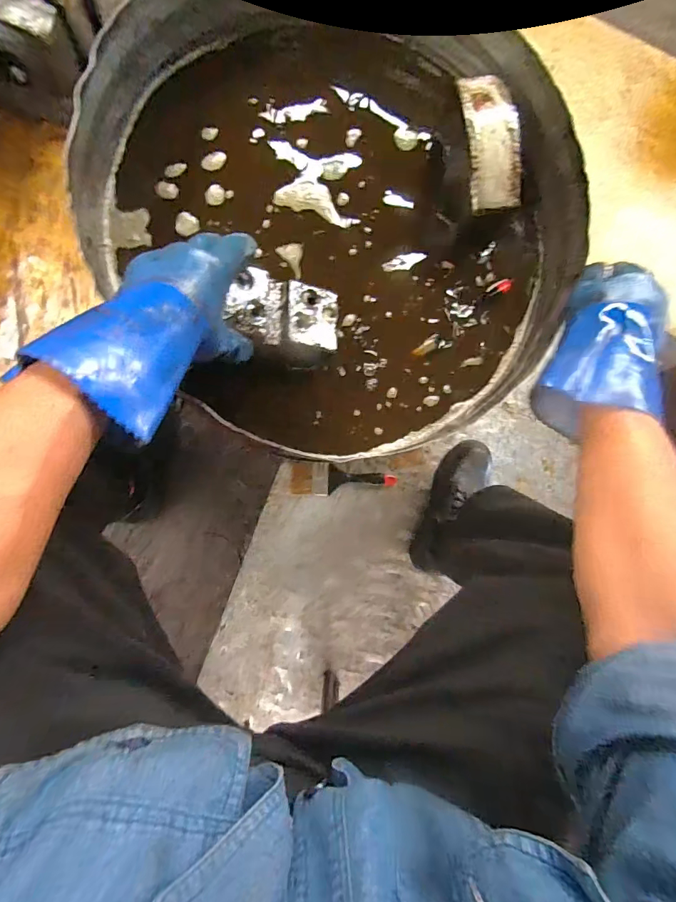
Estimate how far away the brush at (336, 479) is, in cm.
79.6
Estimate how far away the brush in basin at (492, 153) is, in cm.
49.3
